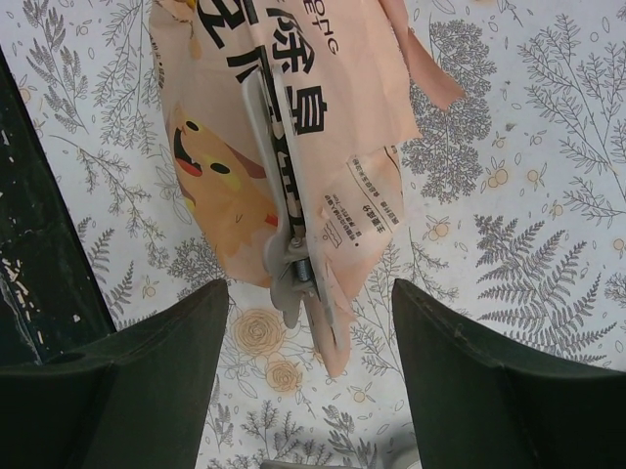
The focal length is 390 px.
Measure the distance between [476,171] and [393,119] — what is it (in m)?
0.119

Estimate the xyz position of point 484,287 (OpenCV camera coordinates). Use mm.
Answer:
(135, 38, 301)

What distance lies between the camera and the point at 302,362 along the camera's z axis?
0.309m

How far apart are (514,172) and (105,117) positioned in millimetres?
312

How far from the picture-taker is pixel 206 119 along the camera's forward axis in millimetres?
169

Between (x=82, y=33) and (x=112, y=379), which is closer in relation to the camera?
(x=112, y=379)

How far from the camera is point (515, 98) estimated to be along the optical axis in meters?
0.283

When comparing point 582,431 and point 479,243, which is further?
point 479,243

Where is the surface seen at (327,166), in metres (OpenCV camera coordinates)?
(0.006, -0.032, 0.169)

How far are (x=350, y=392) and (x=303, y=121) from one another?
0.236 m

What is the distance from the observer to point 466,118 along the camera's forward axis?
0.936 ft

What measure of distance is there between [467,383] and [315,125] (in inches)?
4.51

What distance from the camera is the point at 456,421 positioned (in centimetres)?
8.3

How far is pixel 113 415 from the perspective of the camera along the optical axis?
65mm

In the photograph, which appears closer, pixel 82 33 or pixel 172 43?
pixel 172 43

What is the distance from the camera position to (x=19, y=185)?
0.970 ft

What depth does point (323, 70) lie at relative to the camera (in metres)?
0.155

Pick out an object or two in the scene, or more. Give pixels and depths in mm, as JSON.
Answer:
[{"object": "grey clip", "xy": [302, 196], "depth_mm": 147}]
